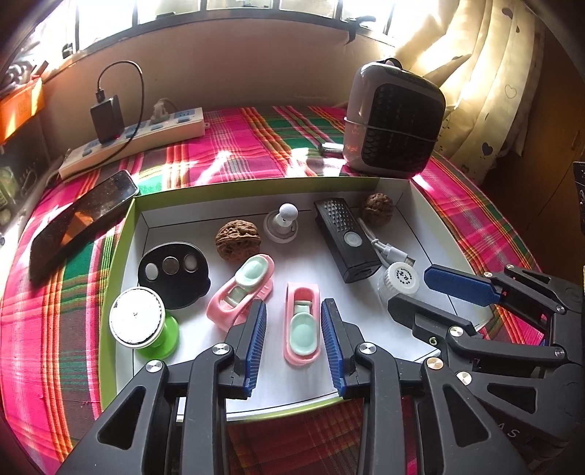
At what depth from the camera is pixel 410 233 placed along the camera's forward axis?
0.192 meters

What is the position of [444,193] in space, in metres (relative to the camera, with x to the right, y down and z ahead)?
(0.213, -0.077, 0.258)

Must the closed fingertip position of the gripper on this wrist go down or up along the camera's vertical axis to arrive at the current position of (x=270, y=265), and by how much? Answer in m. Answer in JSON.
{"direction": "up", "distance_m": 0.025}

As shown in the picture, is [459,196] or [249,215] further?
[459,196]

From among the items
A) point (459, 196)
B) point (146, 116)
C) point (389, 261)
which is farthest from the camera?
point (146, 116)

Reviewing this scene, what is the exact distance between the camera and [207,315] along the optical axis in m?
0.115

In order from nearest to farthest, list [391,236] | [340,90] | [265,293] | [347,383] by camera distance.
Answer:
[347,383] → [265,293] → [391,236] → [340,90]

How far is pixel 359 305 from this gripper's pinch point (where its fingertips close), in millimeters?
47

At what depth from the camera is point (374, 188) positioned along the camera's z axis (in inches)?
7.33

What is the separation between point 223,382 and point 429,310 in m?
0.101

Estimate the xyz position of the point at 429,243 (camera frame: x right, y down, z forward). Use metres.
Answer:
(0.122, -0.004, 0.174)

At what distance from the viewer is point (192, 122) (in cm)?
25.4

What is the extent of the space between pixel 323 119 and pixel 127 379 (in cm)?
43.6

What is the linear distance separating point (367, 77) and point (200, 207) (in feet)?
0.646

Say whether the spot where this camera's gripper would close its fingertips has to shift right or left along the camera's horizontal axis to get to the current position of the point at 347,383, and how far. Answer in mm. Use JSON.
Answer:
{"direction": "right", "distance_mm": 19}

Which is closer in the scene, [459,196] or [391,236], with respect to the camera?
[391,236]

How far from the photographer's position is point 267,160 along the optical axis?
244 mm

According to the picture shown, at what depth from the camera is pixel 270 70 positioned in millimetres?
348

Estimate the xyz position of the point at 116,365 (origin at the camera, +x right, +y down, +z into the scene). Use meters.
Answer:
(-0.092, 0.061, 0.078)

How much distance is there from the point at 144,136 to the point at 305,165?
0.744ft

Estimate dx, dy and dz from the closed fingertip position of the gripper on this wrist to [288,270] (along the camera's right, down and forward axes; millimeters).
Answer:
(-3, -20, 24)

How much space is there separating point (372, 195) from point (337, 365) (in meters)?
0.141

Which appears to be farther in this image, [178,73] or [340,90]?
[340,90]

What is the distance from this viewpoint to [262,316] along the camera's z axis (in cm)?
10.8

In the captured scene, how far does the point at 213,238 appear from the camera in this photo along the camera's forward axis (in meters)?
0.163

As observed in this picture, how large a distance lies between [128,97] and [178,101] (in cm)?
11.4

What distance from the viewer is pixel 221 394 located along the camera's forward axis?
0.062 meters
